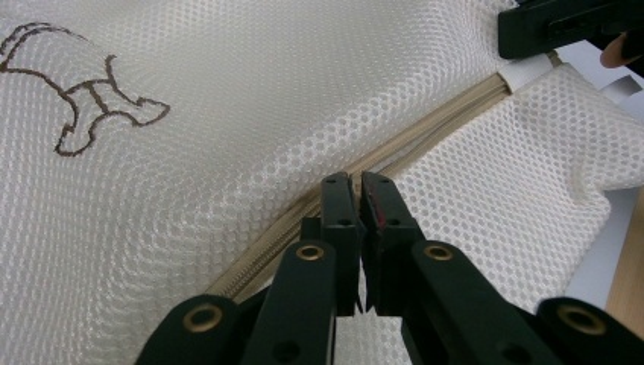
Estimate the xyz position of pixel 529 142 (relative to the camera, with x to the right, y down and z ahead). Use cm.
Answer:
(10.6, -2.1, 16.8)

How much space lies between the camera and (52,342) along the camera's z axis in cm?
9.9

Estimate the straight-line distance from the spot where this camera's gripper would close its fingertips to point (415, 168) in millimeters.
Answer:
37

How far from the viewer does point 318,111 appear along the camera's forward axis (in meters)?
0.131

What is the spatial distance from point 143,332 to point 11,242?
0.059 metres

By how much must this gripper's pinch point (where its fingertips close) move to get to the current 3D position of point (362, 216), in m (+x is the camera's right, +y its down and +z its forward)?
(0.002, 0.002, -0.017)

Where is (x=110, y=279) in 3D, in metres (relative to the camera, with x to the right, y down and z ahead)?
(-0.065, 0.030, 0.101)

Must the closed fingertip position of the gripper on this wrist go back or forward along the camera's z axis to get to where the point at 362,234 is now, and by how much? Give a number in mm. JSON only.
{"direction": "back", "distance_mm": 25}

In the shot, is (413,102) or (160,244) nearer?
(160,244)

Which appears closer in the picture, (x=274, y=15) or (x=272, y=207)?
(x=272, y=207)

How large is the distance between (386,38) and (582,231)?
0.437ft

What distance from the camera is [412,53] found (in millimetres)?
156

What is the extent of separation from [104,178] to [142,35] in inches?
4.49

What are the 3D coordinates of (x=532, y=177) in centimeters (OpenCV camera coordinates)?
(10.5, -0.3, 16.3)

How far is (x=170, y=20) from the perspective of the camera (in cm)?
19.9

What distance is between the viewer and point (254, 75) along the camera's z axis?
173mm

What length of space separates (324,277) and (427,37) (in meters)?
0.143

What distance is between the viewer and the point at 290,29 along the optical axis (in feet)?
0.626

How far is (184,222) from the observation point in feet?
0.326

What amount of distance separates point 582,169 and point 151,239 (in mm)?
196

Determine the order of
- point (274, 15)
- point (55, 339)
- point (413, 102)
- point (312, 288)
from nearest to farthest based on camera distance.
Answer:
1. point (312, 288)
2. point (55, 339)
3. point (413, 102)
4. point (274, 15)

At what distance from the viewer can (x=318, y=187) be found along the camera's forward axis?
11.9 centimetres

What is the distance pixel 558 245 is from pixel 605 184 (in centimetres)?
4.5

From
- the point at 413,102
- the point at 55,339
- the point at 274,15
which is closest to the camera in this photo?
the point at 55,339

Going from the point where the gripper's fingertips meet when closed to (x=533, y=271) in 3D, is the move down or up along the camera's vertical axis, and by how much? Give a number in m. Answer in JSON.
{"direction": "down", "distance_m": 0.029}

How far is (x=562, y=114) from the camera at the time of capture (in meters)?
0.168

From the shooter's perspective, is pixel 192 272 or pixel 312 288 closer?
pixel 312 288
